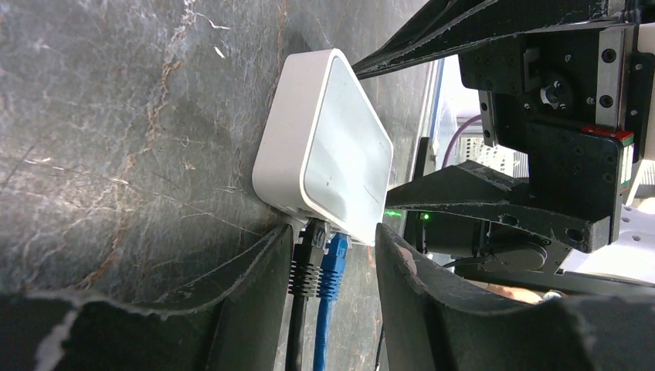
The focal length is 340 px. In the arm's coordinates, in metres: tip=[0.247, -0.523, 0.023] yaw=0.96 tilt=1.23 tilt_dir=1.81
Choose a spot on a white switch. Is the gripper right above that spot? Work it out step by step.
White switch: at (332, 147)
Spot straight below the gripper: (320, 227)
Error right in the image ≈ -0.003 m
Error up in the image ≈ 0.036 m
Image right, in the arm's axes = (cos(yaw), sin(yaw)) = (cos(0.96), sin(0.96)) = (0.574, 0.819)
Image up, in the arm's axes = (-sin(yaw), cos(yaw)) = (-0.819, 0.574)
Move = error right × image right + error up × image up = -0.003 × (0.574, 0.819) + 0.036 × (-0.819, 0.574) = (-0.031, 0.018) m
Target = tip + move = (0.247, -0.523) + (-0.031, 0.018) = (0.216, -0.505) m
Length of the move = √((-0.031)² + 0.018²) = 0.036 m
Lined up (within 0.02 m)? 0.036 ≥ 0.02, so no
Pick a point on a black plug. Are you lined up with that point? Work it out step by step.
Black plug: at (309, 258)
Spot straight below the gripper: (320, 227)
Error right in the image ≈ -0.005 m
Error up in the image ≈ -0.014 m
Image right, in the arm's axes = (cos(yaw), sin(yaw)) = (cos(0.96), sin(0.96)) = (0.574, 0.819)
Image up, in the arm's axes = (-sin(yaw), cos(yaw)) = (-0.819, 0.574)
Move = error right × image right + error up × image up = -0.005 × (0.574, 0.819) + (-0.014) × (-0.819, 0.574) = (0.009, -0.012) m
Target = tip + move = (0.247, -0.523) + (0.009, -0.012) = (0.256, -0.535) m
Length of the move = √(0.009² + (-0.012)²) = 0.015 m
Lined up (within 0.02 m)? 0.015 < 0.02, so yes
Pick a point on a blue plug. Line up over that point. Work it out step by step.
Blue plug: at (334, 267)
Spot straight below the gripper: (320, 227)
Error right in the image ≈ 0.015 m
Error up in the image ≈ -0.024 m
Image right, in the arm's axes = (cos(yaw), sin(yaw)) = (cos(0.96), sin(0.96)) = (0.574, 0.819)
Image up, in the arm's axes = (-sin(yaw), cos(yaw)) = (-0.819, 0.574)
Move = error right × image right + error up × image up = 0.015 × (0.574, 0.819) + (-0.024) × (-0.819, 0.574) = (0.028, -0.001) m
Target = tip + move = (0.247, -0.523) + (0.028, -0.001) = (0.275, -0.524) m
Length of the move = √(0.028² + (-0.001)²) = 0.028 m
Lined up before moving (within 0.02 m)? 0.028 ≥ 0.02, so no
